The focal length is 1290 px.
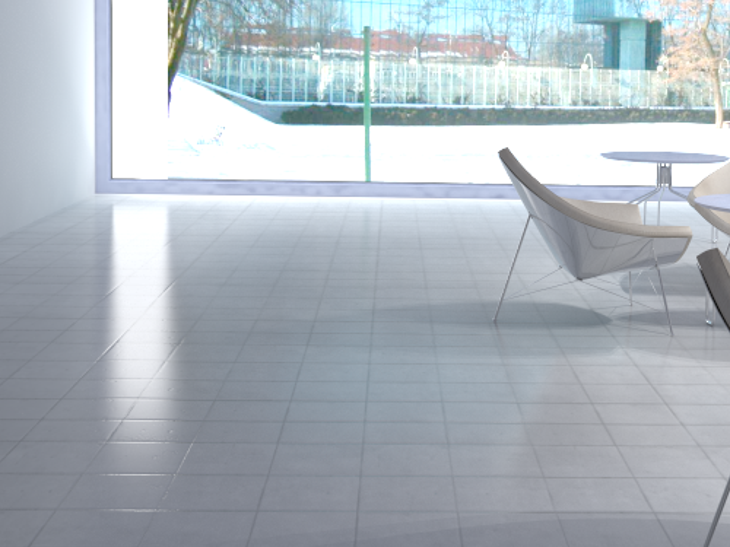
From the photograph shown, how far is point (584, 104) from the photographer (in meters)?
12.0

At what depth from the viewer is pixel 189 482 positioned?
3.54m

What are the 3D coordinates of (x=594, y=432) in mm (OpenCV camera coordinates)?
(707, 487, 3995)

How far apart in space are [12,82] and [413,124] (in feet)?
15.4

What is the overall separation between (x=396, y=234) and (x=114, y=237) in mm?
1764

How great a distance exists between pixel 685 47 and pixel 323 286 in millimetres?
6660

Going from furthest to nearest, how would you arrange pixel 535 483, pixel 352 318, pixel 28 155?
pixel 28 155 → pixel 352 318 → pixel 535 483

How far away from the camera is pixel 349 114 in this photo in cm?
1205

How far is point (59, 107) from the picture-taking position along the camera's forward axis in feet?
30.6

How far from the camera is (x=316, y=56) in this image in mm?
11963

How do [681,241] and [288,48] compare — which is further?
[288,48]

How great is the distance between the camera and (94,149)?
10.5 m

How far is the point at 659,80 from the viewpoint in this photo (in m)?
11.9

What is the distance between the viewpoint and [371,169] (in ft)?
39.8

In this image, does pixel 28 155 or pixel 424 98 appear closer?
pixel 28 155

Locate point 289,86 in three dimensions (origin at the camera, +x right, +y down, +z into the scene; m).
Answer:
(-0.70, -1.74, 12.02)

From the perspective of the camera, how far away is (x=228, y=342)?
5.21 meters

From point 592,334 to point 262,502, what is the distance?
2362 mm

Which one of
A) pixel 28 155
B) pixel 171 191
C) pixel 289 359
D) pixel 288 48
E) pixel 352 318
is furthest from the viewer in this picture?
pixel 288 48

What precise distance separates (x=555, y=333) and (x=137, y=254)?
2.91 metres

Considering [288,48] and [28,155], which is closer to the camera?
[28,155]

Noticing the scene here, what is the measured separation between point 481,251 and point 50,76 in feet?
11.3

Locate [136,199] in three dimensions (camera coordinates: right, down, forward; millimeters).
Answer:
(-1774, -585, 10182)
